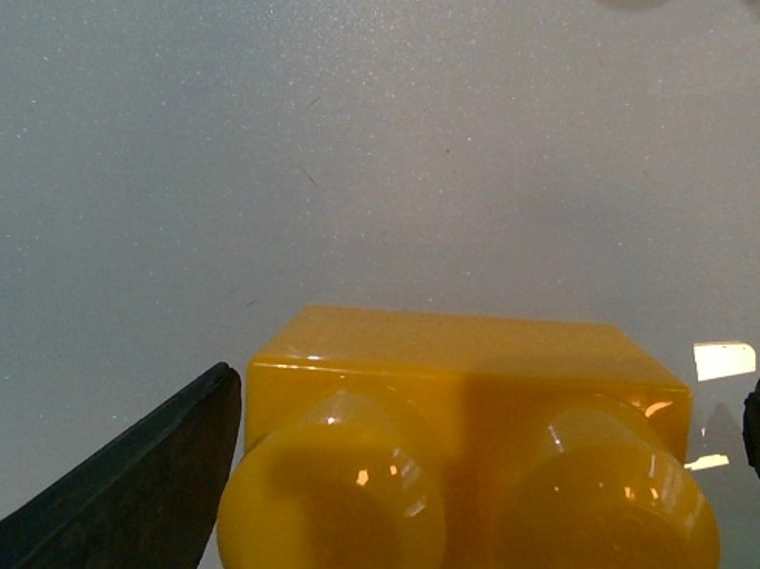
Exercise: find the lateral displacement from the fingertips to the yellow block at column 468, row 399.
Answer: 4 millimeters left
